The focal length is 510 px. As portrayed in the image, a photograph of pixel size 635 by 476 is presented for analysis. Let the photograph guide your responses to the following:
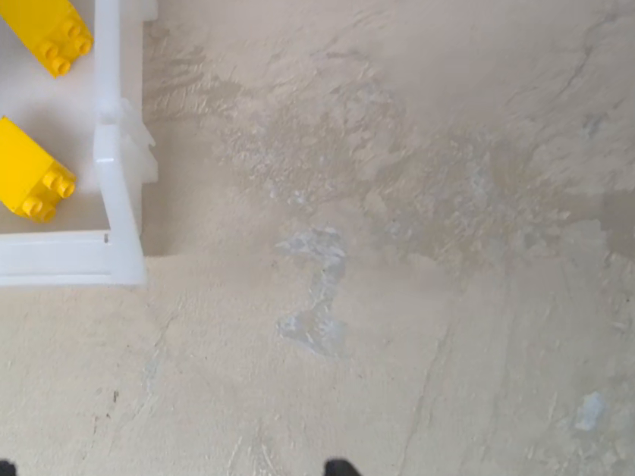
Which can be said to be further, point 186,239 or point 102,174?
point 186,239

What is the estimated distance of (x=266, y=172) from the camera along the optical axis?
264mm

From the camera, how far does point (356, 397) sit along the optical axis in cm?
25.1

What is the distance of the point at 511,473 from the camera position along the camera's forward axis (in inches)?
9.87

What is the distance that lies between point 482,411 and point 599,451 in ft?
0.143

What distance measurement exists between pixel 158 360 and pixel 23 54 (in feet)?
0.600

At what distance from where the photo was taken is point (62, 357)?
24.2cm

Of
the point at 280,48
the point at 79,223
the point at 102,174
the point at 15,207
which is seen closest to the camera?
the point at 102,174

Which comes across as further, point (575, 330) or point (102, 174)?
point (575, 330)

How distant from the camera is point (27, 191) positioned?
22.0 cm

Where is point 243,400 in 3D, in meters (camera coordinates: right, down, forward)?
(-0.036, 0.071, 0.247)

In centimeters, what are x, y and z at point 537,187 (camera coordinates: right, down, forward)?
(9.4, -2.3, 27.1)

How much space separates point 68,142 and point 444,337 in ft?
0.682

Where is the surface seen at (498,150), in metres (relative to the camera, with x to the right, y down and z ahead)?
(0.080, -0.040, 0.273)

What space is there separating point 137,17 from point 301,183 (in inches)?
4.54

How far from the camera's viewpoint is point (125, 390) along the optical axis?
9.56 inches

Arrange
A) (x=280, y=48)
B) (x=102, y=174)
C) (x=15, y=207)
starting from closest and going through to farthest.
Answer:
(x=102, y=174) < (x=15, y=207) < (x=280, y=48)

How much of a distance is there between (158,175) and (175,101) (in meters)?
0.040

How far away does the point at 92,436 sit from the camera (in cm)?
23.8

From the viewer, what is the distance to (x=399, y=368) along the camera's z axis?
25.4 cm

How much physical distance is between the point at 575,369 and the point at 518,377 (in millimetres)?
22

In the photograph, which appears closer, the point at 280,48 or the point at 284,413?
the point at 284,413

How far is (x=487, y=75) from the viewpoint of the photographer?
10.99 inches
